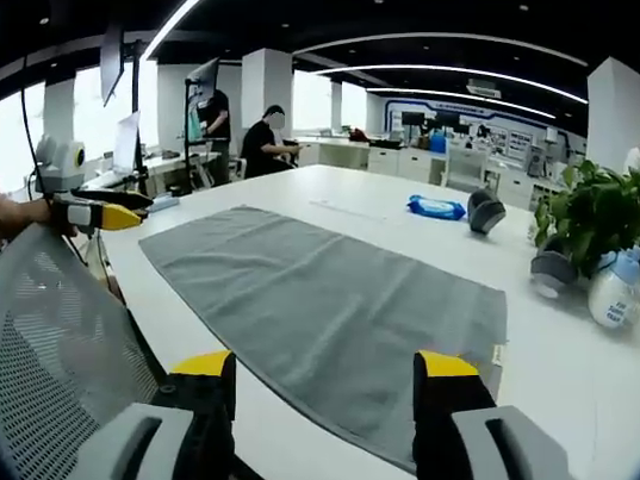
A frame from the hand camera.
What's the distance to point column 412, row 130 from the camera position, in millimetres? 5345
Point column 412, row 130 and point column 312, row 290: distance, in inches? 239.7
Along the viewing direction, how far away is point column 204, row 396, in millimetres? 66
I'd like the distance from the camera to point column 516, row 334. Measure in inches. 10.2
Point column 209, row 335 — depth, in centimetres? 27.5
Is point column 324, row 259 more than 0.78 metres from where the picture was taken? Nope
